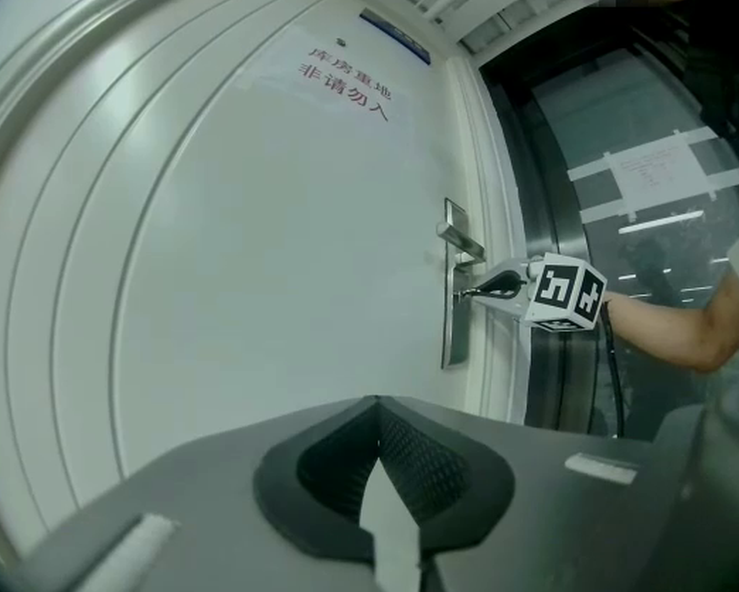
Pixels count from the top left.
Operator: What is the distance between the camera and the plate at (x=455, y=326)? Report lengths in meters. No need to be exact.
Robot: 0.36 meters
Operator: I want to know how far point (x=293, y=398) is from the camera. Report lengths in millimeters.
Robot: 219 millimeters
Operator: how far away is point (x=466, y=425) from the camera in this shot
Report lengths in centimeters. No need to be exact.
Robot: 7 centimeters
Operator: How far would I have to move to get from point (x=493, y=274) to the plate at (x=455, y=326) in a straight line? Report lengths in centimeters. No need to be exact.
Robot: 11 centimeters
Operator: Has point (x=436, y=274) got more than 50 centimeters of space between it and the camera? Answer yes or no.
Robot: no
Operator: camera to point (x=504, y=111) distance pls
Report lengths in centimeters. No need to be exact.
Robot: 69 centimeters
